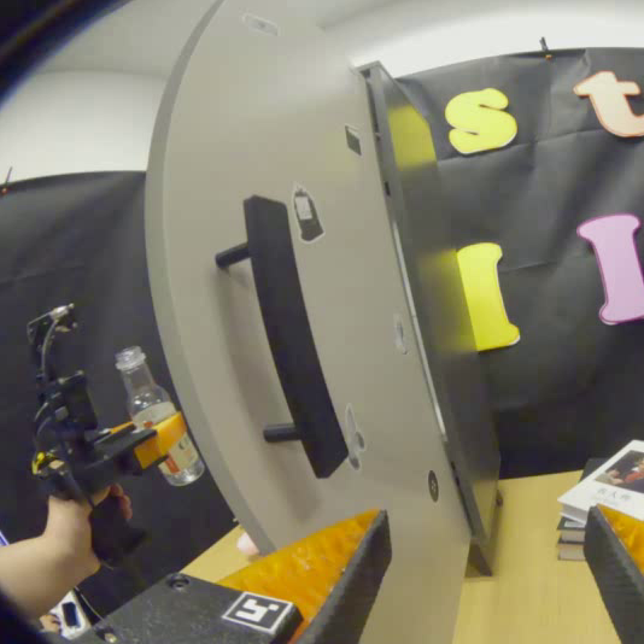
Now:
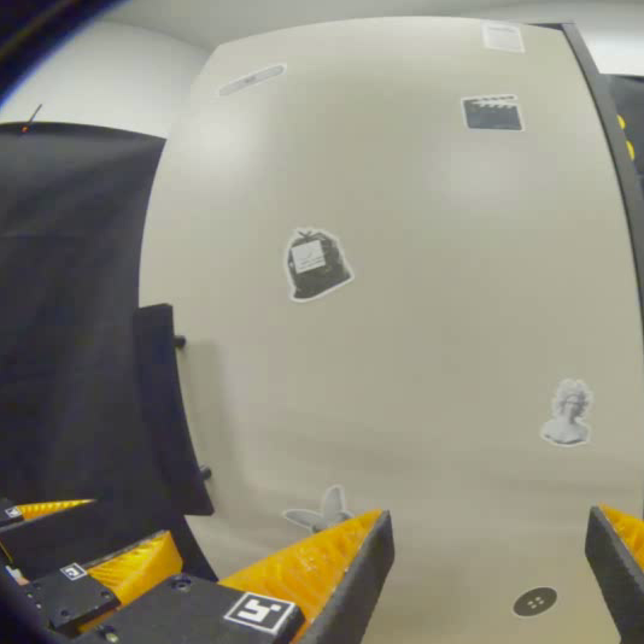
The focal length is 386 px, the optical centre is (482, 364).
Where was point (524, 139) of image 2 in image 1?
[326, 190]
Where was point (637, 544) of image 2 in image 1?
on the gripper
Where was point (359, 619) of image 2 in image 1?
on the gripper
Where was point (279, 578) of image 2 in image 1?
on the gripper
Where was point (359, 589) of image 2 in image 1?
on the gripper
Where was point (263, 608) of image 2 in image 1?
on the gripper
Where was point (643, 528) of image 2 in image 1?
on the gripper
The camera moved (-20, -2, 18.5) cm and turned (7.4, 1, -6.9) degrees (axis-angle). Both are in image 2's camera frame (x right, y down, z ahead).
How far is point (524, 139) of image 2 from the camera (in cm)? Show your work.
Match in image 1: (326, 190)
Lens distortion: too large to triangulate
Estimated depth ≈ 23.9 cm
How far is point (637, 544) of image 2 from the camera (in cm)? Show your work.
Match in image 1: it moves with the camera, so can't triangulate
Estimated depth ≈ 11.2 cm
